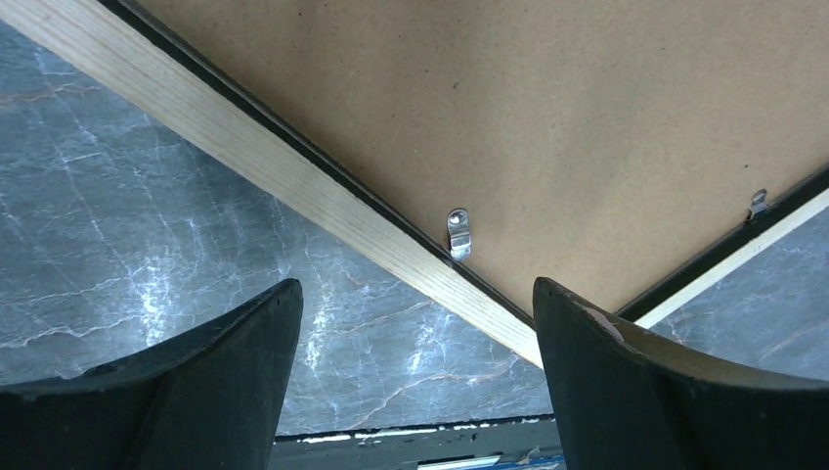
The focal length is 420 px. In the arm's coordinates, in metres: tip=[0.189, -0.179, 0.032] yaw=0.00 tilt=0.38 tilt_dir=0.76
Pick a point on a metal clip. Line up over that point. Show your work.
Metal clip: pixel (458, 234)
Where the gripper would land: (412, 282)
Error right in the picture: about 0.021 m
Error up in the picture: about 0.009 m
Picture right, in the arm's axes = (cos(yaw), sin(yaw)) = (cos(0.00), sin(0.00)) = (1.000, 0.000)
Picture up, in the arm's axes = (-sin(yaw), cos(yaw)) = (0.000, 1.000)
Move = error right * picture right + error up * picture up = 0.021 * (1.000, 0.000) + 0.009 * (0.000, 1.000) = (0.021, 0.009) m
Goal = tip + move = (0.189, -0.179) + (0.021, 0.009) = (0.210, -0.170) m
Distance to move = sqrt(0.021^2 + 0.009^2) = 0.023 m
Lined up already (within 0.02 m)? 0.023 >= 0.02, so no
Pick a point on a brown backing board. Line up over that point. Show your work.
Brown backing board: pixel (547, 109)
Where the gripper would land: (412, 282)
Error right in the picture: about 0.051 m
Error up in the picture: about 0.055 m
Picture right, in the arm's axes = (cos(yaw), sin(yaw)) = (cos(0.00), sin(0.00)) = (1.000, 0.000)
Picture up, in the arm's axes = (-sin(yaw), cos(yaw)) = (0.000, 1.000)
Move = error right * picture right + error up * picture up = 0.051 * (1.000, 0.000) + 0.055 * (0.000, 1.000) = (0.051, 0.055) m
Goal = tip + move = (0.189, -0.179) + (0.051, 0.055) = (0.240, -0.124) m
Distance to move = sqrt(0.051^2 + 0.055^2) = 0.075 m
Lined up already (within 0.02 m)? 0.075 >= 0.02, so no
